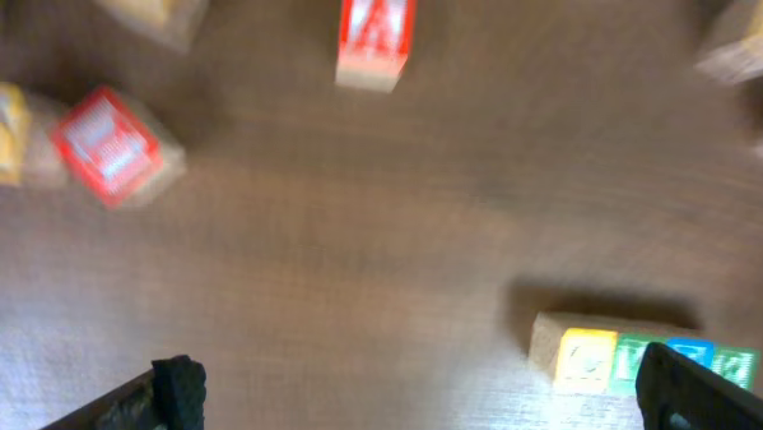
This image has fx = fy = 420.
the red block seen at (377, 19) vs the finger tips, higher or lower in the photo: higher
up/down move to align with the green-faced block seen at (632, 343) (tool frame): down: 7 cm
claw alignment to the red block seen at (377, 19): left: 1 cm, up: 8 cm
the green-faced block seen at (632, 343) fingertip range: 17 cm
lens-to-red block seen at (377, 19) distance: 17 cm
